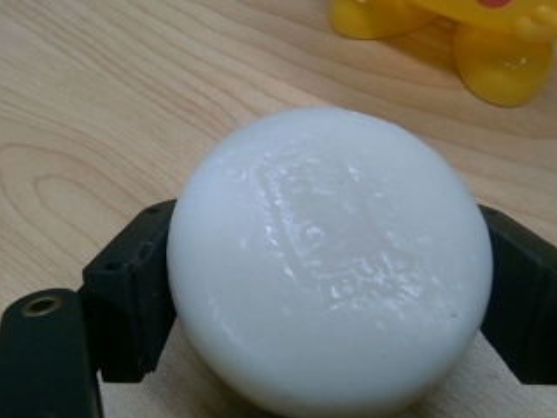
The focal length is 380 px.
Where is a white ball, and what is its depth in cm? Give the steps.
Position in the image: (330, 250)
Endpoints: (213, 150), (440, 376)
Size in the image = sqrt((440 - 213)**2 + (376 - 150)**2) = 320 px
True size ~ 5.3 cm
Distance from the camera = focal length * true size / size in the image = 380 * 5.3 / 320 = 6.3 cm
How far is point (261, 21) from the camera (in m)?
0.161
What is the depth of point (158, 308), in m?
0.074
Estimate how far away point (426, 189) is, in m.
0.065
